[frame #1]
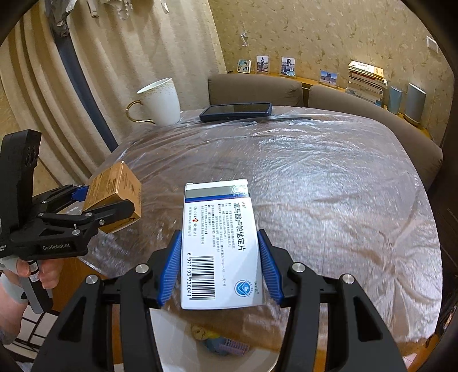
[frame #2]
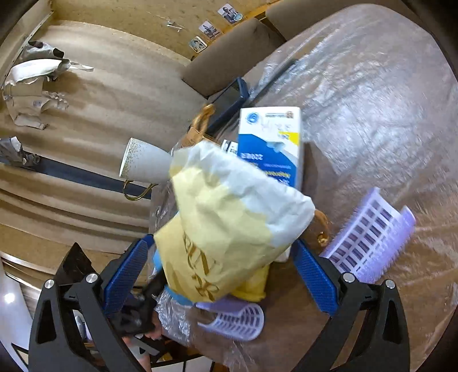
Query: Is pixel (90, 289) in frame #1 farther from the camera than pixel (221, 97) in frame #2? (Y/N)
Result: N
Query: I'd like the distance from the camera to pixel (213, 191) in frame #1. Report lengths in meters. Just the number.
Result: 0.131
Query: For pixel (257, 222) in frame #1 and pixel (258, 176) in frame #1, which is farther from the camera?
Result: pixel (258, 176) in frame #1
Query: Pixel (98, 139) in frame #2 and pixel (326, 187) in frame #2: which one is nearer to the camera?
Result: pixel (326, 187) in frame #2
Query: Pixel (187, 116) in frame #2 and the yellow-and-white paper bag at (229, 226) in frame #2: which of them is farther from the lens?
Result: pixel (187, 116) in frame #2
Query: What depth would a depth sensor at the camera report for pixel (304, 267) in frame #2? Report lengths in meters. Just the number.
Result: 0.085
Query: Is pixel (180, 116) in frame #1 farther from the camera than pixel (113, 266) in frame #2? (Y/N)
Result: Y
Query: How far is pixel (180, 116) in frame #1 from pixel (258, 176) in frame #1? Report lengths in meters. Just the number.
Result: 0.309
